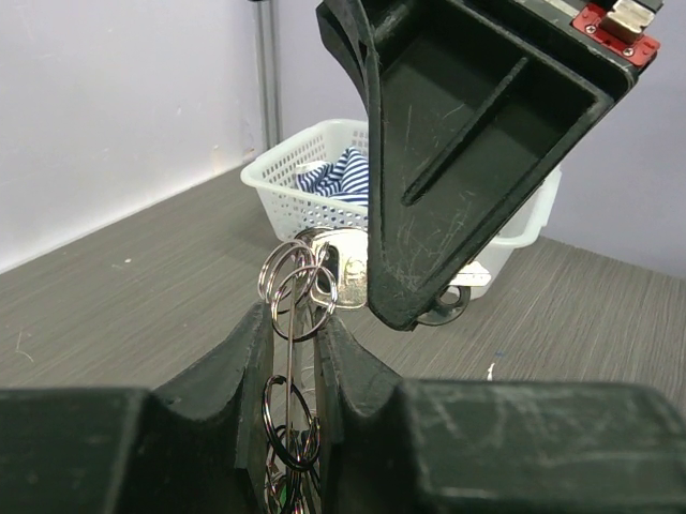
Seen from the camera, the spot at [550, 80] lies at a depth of 124 mm.
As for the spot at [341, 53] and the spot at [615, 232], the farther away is the spot at [615, 232].
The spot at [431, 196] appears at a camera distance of 134 mm.
